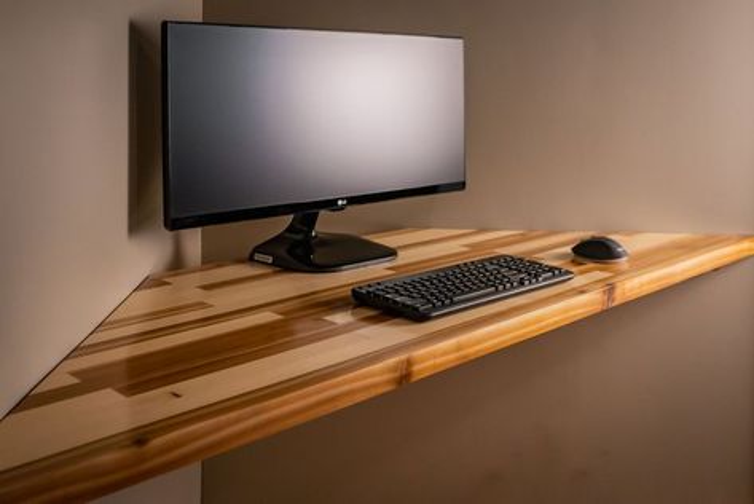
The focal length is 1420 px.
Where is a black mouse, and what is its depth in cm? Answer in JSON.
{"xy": [600, 251], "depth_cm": 239.8}
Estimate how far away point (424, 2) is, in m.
2.700
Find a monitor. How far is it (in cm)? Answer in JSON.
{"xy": [306, 129], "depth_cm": 234.4}
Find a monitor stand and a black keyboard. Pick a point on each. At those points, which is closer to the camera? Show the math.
Monitor stand: at (318, 249), depth ≈ 241.6 cm
Black keyboard: at (459, 286), depth ≈ 212.9 cm
Depths: 212.9 < 241.6
Closer to the camera: black keyboard
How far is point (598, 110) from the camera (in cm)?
270.3
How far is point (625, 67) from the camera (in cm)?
267.3
